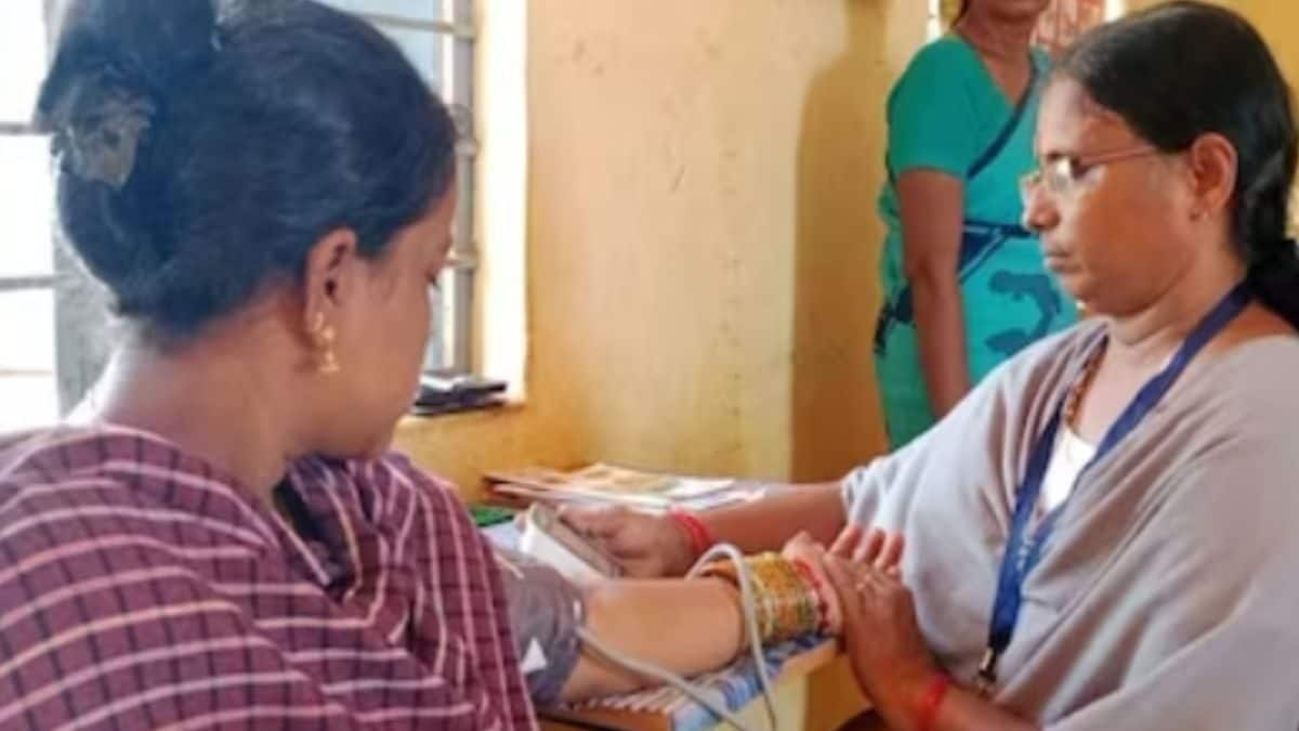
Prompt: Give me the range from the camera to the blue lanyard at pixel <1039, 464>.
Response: 2.21 m, roughly.

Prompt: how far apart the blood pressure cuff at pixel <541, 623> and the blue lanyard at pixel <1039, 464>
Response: Estimated: 0.53 m.

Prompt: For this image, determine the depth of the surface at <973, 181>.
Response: Maybe 2.96 m.

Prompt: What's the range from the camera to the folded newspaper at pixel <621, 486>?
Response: The folded newspaper at pixel <621, 486> sits about 2.62 m away.

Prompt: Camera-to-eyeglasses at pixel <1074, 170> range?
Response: The camera is 2.13 m from the eyeglasses at pixel <1074, 170>.

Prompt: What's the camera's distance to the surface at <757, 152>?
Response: Roughly 3.06 m from the viewpoint.

